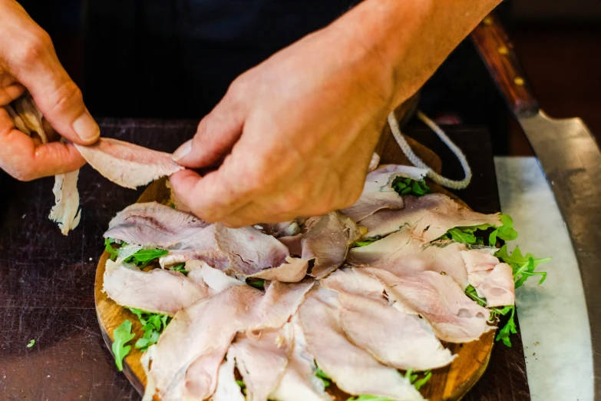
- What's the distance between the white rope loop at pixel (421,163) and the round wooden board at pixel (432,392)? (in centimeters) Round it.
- 20 cm
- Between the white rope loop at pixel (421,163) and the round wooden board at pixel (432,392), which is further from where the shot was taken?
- The white rope loop
